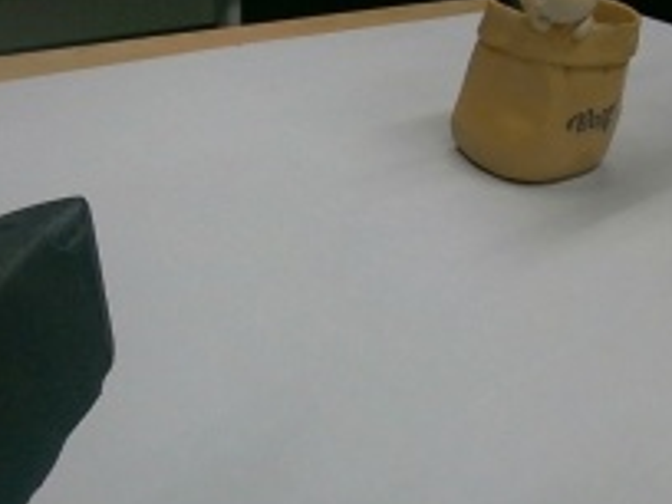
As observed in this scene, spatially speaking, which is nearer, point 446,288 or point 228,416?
point 228,416

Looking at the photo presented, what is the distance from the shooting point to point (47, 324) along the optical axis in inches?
2.98

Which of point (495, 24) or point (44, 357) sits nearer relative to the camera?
point (44, 357)

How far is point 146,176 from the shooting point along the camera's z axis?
332 millimetres

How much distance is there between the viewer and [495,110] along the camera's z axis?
1.099 ft

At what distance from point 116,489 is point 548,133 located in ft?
0.787

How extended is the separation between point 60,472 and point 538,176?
0.244m

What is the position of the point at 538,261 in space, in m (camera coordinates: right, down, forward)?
(0.084, 0.004, 0.289)

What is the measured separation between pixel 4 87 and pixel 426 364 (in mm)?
300

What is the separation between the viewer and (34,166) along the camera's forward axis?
0.334 meters

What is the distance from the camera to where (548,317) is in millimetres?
258

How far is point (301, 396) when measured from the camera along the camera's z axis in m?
0.220

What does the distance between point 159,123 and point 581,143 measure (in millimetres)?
214

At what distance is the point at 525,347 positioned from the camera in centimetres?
24.3

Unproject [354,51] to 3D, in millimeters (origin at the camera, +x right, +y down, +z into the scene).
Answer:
(14, -141, 502)

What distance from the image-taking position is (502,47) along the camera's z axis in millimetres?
324

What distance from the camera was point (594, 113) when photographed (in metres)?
0.332

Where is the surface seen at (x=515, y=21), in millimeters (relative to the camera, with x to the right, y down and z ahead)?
(82, -104, 317)

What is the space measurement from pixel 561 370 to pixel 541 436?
1.30 inches

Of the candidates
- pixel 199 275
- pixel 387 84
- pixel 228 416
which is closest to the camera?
pixel 228 416

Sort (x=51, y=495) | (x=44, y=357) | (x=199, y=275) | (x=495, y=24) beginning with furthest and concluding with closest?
1. (x=495, y=24)
2. (x=199, y=275)
3. (x=51, y=495)
4. (x=44, y=357)

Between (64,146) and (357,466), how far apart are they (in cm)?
23.1

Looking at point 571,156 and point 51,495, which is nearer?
point 51,495
